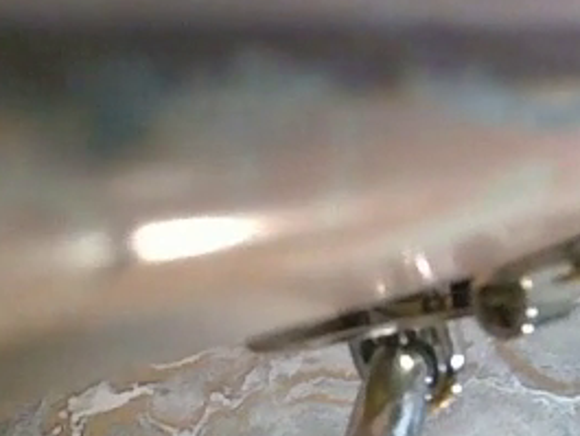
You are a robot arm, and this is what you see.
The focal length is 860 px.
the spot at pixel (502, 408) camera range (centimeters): 14.9
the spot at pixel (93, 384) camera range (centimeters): 10.1
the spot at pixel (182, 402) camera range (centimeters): 11.0
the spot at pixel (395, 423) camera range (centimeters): 6.8
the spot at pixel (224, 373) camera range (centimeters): 11.5
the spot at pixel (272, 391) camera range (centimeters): 11.9
